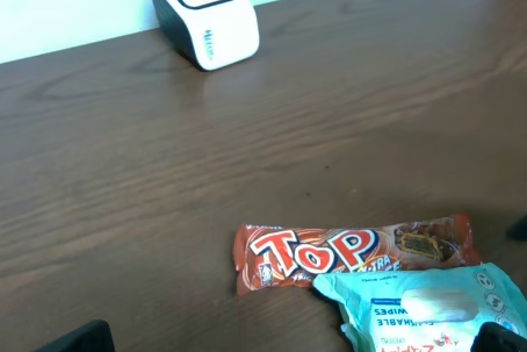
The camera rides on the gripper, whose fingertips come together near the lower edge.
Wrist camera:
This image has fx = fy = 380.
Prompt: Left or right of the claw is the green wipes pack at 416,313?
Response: right

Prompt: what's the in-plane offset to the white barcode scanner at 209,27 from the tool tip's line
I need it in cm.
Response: 8.9 to the left, 7.1 up

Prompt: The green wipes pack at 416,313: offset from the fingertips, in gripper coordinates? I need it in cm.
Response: 7.0 to the right, 7.1 down, 9.2 forward

